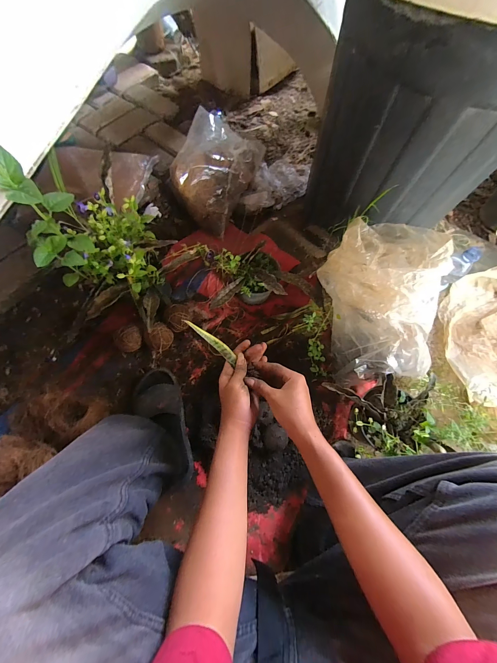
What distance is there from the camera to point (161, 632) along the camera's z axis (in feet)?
0.886

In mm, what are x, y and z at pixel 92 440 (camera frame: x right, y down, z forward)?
(-228, 160, 382)

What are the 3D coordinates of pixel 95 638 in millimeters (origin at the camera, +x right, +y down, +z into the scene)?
(-126, 252, 215)

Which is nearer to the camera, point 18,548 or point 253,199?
point 18,548

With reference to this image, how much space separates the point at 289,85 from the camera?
119.8 cm

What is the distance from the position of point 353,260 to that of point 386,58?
12.54 inches

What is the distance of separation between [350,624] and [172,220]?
1016 millimetres

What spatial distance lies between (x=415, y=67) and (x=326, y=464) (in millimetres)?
596

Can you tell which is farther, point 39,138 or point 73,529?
point 39,138

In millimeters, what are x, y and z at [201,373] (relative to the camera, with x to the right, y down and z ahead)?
(-122, 110, 684)

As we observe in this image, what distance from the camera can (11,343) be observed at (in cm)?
72.8

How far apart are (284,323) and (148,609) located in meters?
0.604

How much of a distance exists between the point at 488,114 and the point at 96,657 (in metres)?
0.814

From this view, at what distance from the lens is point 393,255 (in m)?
0.593

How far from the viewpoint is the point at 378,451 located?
51.4 cm

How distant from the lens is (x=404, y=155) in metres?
0.509

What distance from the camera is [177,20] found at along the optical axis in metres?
1.163

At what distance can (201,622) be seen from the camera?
26.2cm

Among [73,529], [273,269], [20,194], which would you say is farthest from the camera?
[273,269]

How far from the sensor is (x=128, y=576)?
0.262 metres

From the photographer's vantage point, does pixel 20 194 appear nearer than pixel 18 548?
No

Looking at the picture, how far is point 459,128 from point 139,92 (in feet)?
3.836

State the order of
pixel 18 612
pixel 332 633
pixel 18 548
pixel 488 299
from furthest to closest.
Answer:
pixel 488 299
pixel 332 633
pixel 18 548
pixel 18 612
